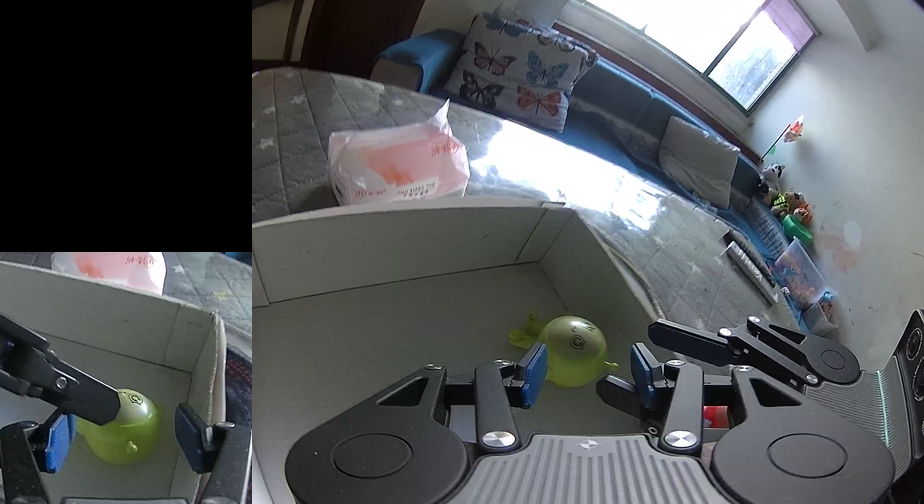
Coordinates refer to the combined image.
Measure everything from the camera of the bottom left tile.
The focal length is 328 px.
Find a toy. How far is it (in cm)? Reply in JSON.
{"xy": [132, 433], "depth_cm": 18.4}
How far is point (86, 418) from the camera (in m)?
0.146
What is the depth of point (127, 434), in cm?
18.3
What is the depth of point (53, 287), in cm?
28.8
